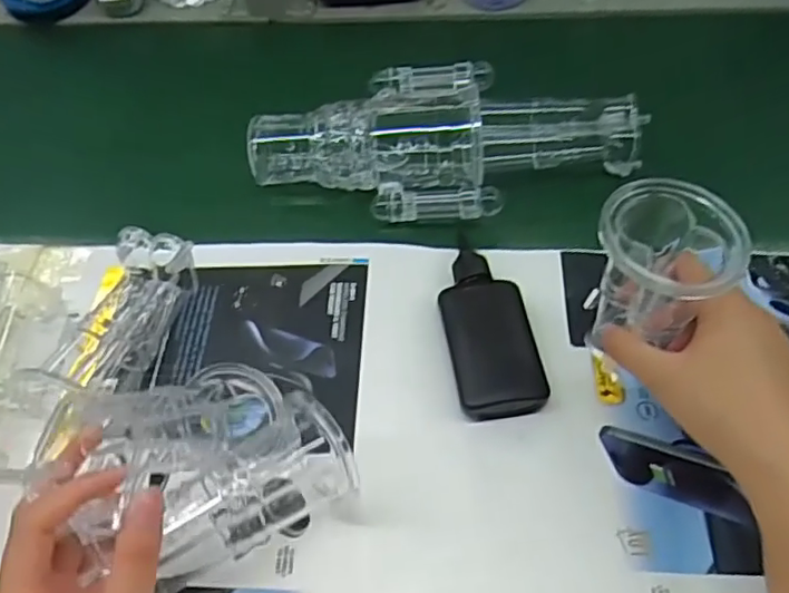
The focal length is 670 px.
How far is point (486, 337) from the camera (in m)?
0.44
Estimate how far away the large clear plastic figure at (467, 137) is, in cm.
51.8
